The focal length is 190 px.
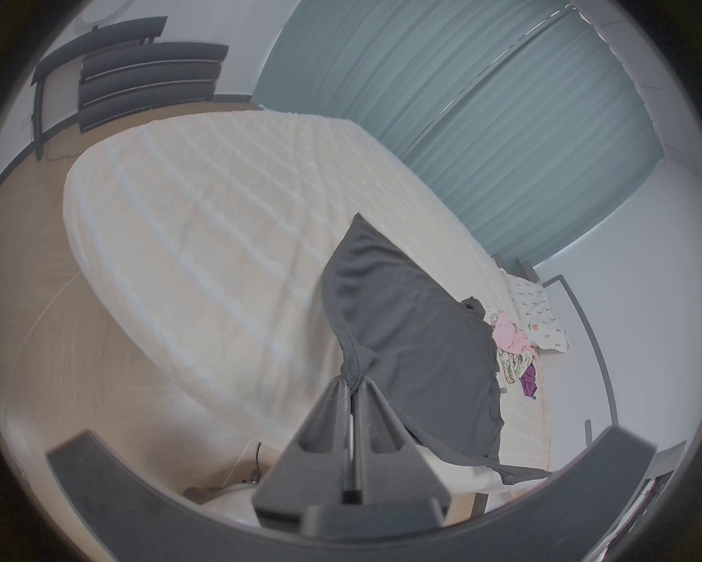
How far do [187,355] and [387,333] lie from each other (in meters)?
0.27

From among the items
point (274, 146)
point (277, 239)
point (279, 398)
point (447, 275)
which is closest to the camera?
point (279, 398)

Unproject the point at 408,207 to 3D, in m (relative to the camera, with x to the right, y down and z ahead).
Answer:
(0.219, -0.279, 0.674)

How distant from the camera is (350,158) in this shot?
2.026ft

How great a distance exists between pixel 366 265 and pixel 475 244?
46.19 inches

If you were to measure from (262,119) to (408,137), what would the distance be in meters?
1.29

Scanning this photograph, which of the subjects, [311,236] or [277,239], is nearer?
[277,239]

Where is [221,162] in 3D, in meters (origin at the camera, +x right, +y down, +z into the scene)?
(-0.243, -0.223, 0.278)

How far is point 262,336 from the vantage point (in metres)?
0.20

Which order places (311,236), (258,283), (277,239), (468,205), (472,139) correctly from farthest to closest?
(468,205) > (472,139) > (311,236) > (277,239) > (258,283)

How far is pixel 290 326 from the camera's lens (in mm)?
223

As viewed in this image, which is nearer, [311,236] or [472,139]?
[311,236]

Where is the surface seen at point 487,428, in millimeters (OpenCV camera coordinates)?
(326, 349, 315)

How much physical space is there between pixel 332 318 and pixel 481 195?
5.675 ft

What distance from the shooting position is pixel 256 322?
20.1 centimetres

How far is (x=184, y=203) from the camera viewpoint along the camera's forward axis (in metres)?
0.20

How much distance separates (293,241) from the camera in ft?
0.94

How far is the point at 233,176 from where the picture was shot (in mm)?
279

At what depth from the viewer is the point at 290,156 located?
1.340 feet

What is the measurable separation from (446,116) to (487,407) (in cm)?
173.8

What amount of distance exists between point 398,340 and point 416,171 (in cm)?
156.1

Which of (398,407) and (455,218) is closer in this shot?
(398,407)

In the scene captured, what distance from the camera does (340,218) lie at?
38.3 centimetres
